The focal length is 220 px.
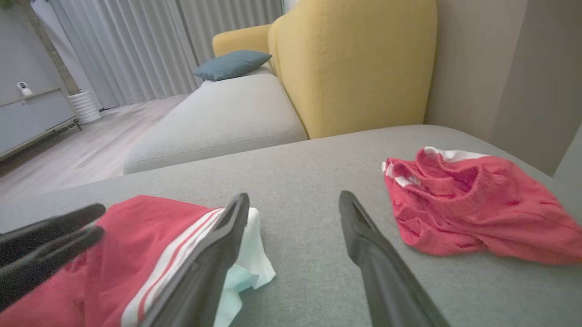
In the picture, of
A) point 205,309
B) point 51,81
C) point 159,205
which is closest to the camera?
point 205,309

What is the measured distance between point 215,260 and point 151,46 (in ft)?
13.725

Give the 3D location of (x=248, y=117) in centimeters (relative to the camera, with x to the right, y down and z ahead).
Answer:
(-13.7, -20.7, 71.5)

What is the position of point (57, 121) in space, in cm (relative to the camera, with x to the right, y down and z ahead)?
(-251.4, -65.3, 230.0)

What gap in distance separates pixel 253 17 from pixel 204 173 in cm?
366.1

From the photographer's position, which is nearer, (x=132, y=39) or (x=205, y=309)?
(x=205, y=309)

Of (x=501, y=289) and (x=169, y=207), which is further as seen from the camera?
(x=169, y=207)

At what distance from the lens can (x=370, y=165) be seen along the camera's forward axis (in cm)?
34.9

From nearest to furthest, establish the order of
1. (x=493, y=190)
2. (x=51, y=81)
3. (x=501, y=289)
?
(x=501, y=289) < (x=493, y=190) < (x=51, y=81)

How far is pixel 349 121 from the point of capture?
58.2cm

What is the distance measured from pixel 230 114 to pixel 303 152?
441mm

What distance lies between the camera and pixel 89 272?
179 mm

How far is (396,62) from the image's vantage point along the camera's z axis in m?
0.515

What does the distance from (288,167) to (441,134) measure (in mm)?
316

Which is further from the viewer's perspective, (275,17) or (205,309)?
(275,17)

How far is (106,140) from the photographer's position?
205.5cm

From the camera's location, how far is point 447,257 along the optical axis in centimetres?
20.7

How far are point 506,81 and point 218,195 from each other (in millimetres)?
552

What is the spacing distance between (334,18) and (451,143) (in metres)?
0.349

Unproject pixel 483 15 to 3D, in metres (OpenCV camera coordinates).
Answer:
(0.367, -0.319, 0.403)

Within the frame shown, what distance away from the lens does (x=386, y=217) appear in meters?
0.255

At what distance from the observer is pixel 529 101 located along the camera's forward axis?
0.414 meters

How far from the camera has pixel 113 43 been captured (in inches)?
121.15
